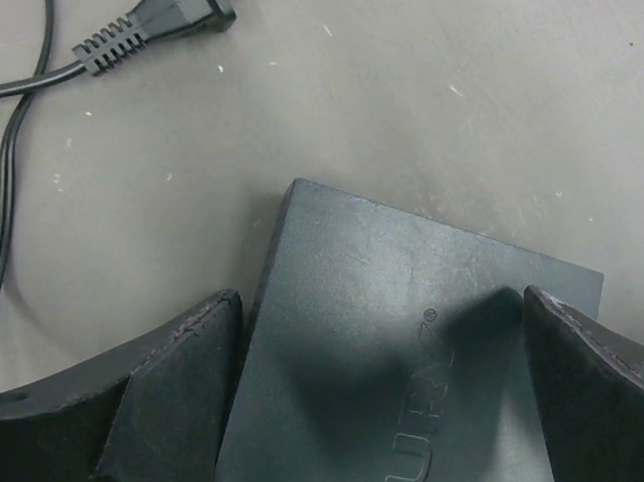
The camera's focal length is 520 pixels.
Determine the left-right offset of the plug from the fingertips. Probably 5.1cm left.
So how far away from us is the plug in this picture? The depth is 13.6cm.
